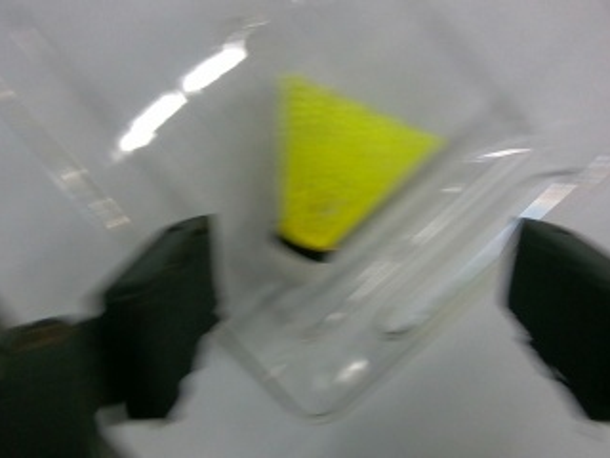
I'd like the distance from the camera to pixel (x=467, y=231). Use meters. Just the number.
0.194
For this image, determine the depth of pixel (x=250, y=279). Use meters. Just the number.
0.189
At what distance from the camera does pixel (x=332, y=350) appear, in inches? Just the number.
7.6
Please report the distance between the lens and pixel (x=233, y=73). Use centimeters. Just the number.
18.2
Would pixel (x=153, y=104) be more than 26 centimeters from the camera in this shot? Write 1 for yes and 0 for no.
0
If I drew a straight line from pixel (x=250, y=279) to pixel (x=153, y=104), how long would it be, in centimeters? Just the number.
8.8
